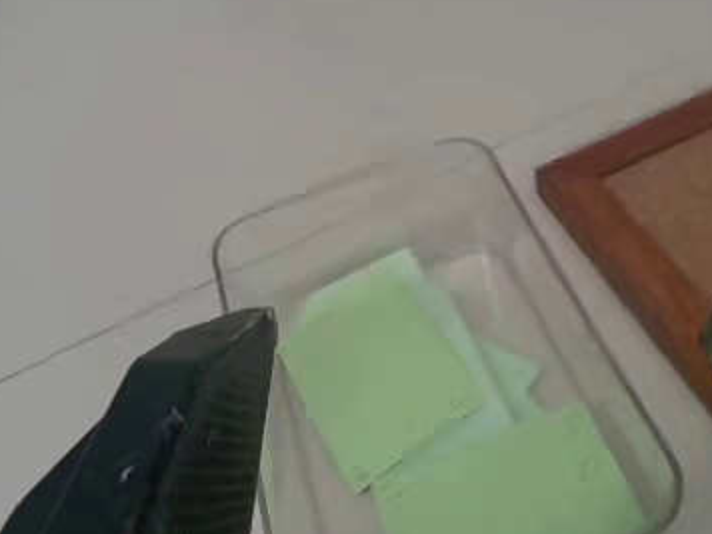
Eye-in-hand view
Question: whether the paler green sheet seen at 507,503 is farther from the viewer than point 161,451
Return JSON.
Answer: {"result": true}

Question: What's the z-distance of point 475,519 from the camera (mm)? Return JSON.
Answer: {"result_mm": 227}

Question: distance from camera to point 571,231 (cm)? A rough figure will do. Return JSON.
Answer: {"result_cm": 30}

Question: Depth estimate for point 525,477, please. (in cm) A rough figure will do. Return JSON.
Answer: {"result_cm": 23}

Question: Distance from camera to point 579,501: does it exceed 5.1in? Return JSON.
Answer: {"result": true}

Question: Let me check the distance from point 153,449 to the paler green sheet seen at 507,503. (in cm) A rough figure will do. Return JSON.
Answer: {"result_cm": 18}

